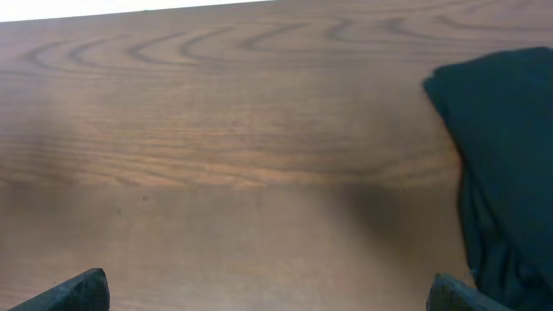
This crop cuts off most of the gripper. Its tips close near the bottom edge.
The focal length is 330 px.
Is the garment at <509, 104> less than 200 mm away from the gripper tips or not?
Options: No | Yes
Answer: No
